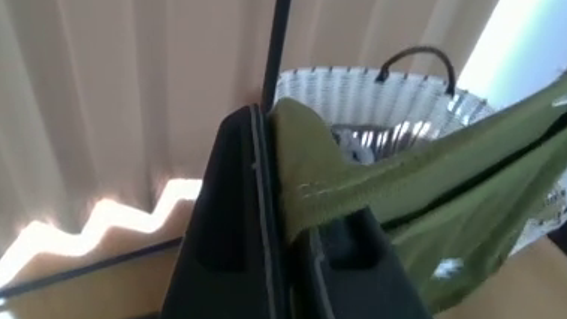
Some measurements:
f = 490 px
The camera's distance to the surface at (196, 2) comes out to 87.1 cm.
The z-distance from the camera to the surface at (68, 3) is 75.1 cm.
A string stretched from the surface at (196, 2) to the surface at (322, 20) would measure 29.4 cm.
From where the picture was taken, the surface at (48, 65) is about 79.3 cm away.
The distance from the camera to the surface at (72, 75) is 84.3 cm.
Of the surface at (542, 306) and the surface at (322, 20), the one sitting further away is the surface at (542, 306).
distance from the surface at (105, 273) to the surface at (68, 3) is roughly 61.1 cm
